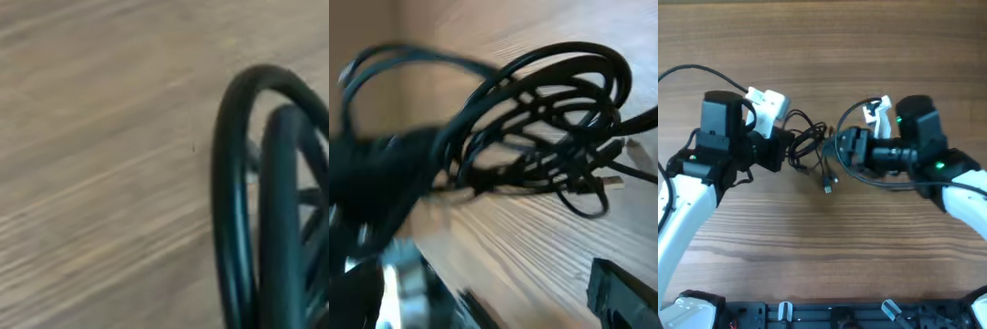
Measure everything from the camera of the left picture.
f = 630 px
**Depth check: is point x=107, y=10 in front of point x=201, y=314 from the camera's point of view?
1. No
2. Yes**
1

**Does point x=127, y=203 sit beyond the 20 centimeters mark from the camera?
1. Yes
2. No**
1

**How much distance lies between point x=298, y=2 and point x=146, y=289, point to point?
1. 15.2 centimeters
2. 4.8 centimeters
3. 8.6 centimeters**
1

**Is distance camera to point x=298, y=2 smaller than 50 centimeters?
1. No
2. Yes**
2

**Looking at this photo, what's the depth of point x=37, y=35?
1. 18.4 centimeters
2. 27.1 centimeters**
2

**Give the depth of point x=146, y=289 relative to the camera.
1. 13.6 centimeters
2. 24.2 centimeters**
2

